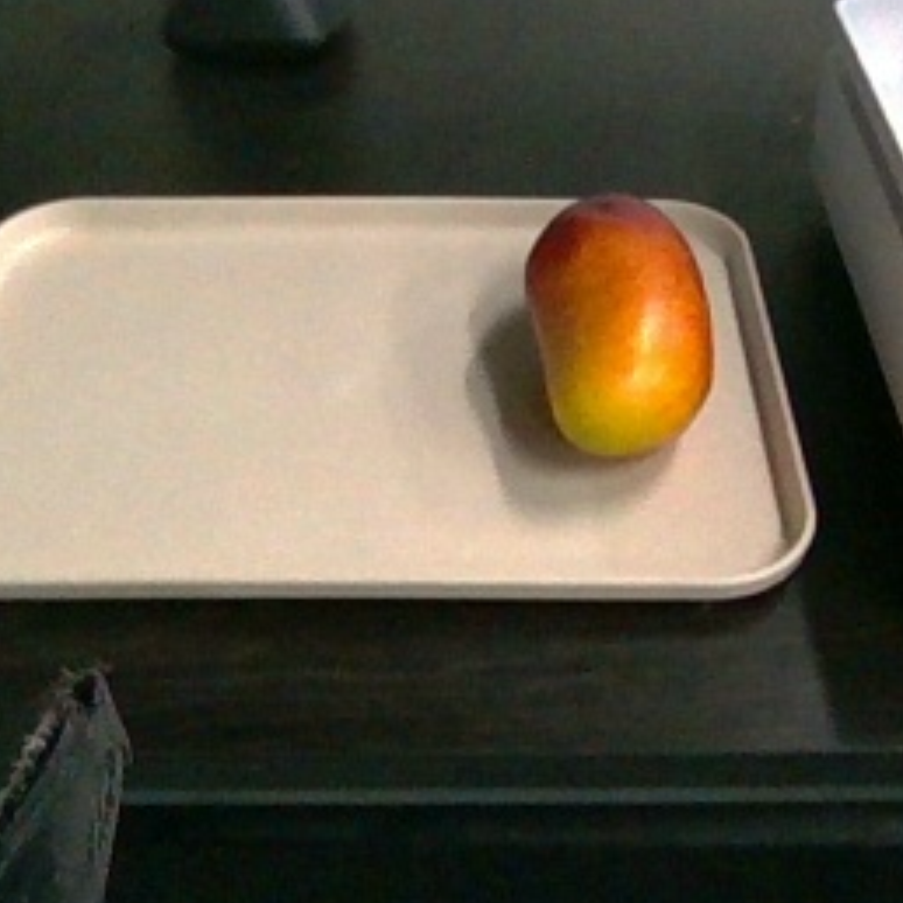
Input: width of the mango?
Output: 5.8 centimeters
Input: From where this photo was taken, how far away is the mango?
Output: 45.2 centimeters
